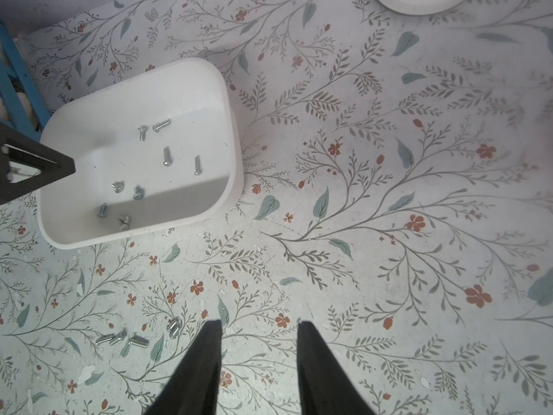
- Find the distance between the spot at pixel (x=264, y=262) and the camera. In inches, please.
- 10.4 inches
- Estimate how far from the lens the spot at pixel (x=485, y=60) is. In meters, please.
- 0.252 meters
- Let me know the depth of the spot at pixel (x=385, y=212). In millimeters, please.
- 250 millimeters
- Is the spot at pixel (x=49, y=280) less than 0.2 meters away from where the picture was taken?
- nope
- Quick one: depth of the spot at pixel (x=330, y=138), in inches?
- 10.6 inches
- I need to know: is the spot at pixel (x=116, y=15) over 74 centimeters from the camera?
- nope
